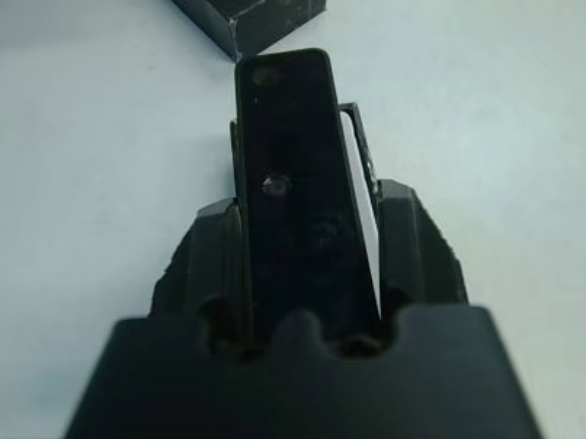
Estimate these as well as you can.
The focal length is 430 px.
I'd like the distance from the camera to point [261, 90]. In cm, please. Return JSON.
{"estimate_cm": 13.2}
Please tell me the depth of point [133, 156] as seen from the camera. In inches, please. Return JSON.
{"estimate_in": 7.3}
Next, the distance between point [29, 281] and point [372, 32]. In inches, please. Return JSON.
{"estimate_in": 7.2}
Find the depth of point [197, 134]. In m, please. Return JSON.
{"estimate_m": 0.188}
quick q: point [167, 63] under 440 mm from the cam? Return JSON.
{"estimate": true}
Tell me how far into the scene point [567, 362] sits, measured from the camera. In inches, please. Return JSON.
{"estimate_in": 5.8}
